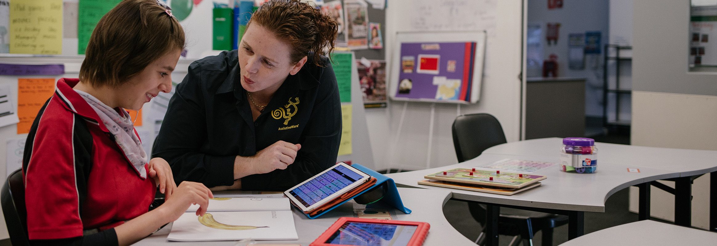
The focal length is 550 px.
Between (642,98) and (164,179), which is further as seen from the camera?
(642,98)

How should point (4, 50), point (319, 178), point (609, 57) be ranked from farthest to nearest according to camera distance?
point (609, 57) → point (4, 50) → point (319, 178)

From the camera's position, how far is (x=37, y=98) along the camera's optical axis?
8.46ft

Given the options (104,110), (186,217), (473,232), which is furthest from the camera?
(473,232)

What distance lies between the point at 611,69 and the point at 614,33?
515 millimetres

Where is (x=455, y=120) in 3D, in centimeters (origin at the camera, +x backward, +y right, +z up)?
(-260, 46, 1)

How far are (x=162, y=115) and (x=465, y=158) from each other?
160cm

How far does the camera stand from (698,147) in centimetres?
333

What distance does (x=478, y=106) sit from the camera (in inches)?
185

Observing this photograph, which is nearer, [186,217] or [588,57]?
[186,217]

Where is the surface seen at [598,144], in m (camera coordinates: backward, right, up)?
(-2.76, 1.22, -0.11)

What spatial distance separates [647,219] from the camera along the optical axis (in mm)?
2172

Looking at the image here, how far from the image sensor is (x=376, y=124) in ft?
16.7

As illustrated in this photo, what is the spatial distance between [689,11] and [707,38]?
0.20 meters

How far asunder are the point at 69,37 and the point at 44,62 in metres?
0.49

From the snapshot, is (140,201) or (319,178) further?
(319,178)

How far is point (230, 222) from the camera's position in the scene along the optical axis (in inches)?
48.1

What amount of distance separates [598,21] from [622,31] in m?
0.40

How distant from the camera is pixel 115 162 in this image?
1101 mm

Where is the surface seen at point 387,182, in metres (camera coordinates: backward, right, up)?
(-1.35, 0.07, -0.15)

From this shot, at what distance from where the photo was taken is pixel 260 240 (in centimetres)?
111

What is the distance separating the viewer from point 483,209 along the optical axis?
2.29 meters

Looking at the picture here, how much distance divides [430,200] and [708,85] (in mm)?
2638
